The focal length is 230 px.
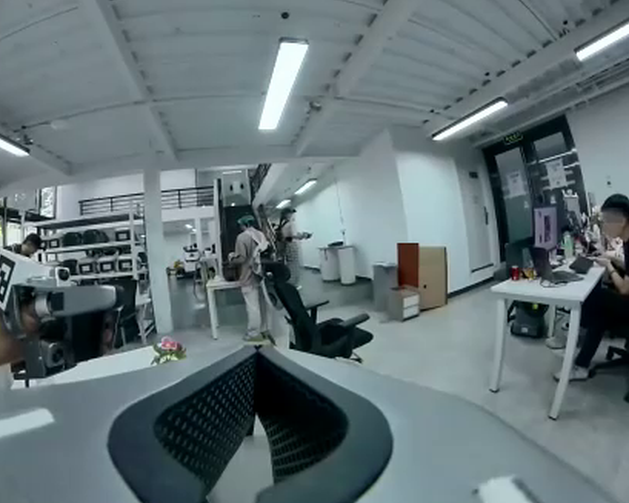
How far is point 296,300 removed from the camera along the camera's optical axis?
1551mm

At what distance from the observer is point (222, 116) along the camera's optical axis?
2508mm

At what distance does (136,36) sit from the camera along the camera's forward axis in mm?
994

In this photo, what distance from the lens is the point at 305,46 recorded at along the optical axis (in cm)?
123.9

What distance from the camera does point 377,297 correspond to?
3.625 metres

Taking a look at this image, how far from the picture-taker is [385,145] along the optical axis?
361.1 cm

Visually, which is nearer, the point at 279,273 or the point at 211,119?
the point at 279,273

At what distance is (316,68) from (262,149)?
193.5 cm

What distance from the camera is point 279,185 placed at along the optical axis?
15.813 ft

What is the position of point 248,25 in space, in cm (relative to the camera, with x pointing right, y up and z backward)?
(-41.8, 174.5, -128.4)

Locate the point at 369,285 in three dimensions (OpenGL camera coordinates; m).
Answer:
(1.019, -0.619, -4.335)

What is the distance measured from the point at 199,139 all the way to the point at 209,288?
2235mm

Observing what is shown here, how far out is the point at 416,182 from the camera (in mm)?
3615

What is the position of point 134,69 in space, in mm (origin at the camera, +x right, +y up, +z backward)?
(-1437, 1541, -1242)

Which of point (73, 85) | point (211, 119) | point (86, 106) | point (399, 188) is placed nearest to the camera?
point (73, 85)

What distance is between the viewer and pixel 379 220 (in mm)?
4049

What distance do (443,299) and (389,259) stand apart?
1.050 m

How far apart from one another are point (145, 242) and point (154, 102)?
89.91 inches

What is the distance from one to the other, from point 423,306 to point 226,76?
3831 mm

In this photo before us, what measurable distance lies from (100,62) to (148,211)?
2350mm

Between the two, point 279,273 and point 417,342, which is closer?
point 279,273

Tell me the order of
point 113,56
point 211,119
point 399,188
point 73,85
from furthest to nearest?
point 399,188 > point 211,119 > point 73,85 > point 113,56
